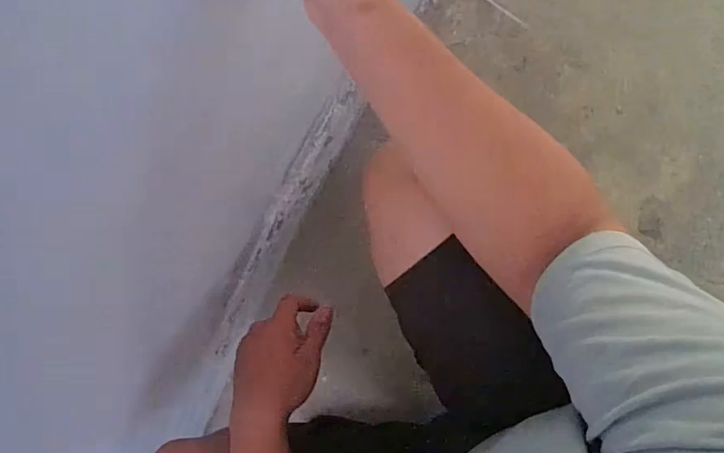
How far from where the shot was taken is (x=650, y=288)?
0.234 meters

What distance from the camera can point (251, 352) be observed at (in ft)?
1.522

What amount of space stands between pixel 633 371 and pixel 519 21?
69.6 cm

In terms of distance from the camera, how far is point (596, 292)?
249mm

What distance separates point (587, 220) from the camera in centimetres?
30.5

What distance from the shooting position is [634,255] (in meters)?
0.259

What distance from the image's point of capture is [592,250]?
0.908 feet

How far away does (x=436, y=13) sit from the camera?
77.4 centimetres

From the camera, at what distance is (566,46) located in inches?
28.94

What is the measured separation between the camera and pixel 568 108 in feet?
2.434

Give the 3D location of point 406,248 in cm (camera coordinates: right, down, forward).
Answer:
(3.5, 1.7, 39.5)

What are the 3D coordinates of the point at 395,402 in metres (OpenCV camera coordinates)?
(0.044, 0.278, 0.766)

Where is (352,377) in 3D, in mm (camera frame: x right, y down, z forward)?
(-23, 250, 818)
